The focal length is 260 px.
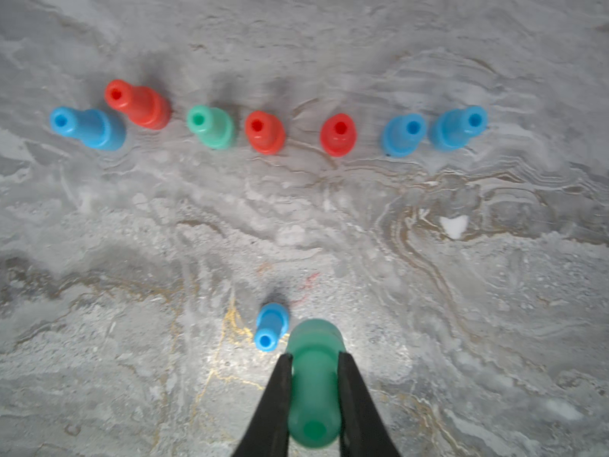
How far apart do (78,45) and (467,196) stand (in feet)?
1.038

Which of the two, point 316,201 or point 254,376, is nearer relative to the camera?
point 316,201

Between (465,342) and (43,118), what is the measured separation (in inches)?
14.87

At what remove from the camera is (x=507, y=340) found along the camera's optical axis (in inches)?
8.08

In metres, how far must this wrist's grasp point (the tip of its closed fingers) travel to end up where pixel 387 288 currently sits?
0.127

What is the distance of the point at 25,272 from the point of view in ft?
0.748

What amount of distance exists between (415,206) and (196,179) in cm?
17.4

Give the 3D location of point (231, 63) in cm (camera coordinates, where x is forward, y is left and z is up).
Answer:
(19.4, 5.4, 11.6)

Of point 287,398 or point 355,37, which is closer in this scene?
point 287,398

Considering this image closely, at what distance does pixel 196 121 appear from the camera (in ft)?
0.545

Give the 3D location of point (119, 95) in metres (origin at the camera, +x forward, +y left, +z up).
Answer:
(0.170, 0.119, 0.080)

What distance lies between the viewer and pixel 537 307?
0.200 meters

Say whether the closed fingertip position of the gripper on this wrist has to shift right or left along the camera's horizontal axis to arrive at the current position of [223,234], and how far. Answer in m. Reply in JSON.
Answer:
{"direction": "left", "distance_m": 0.071}

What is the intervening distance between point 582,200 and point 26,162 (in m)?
0.440

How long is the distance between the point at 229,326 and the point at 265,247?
71 mm

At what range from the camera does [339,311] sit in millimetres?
212

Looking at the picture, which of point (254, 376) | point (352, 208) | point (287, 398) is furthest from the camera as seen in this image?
point (254, 376)

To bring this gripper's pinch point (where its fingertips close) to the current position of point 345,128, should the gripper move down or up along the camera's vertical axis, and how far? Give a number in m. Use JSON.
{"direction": "up", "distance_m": 0.108}

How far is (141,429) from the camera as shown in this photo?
0.787 feet

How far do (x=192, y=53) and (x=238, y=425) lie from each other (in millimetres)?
289

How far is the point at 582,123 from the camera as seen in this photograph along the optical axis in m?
0.180

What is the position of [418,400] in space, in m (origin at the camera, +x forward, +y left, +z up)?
(0.218, -0.098, -0.137)

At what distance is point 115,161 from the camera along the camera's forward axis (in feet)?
0.690

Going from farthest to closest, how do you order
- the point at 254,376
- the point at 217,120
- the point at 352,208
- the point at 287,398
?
1. the point at 254,376
2. the point at 352,208
3. the point at 217,120
4. the point at 287,398

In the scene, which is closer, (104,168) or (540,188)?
(540,188)

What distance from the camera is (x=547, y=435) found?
21.3 cm

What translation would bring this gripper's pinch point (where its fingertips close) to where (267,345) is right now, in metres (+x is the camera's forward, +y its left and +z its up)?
(0.087, 0.032, -0.028)
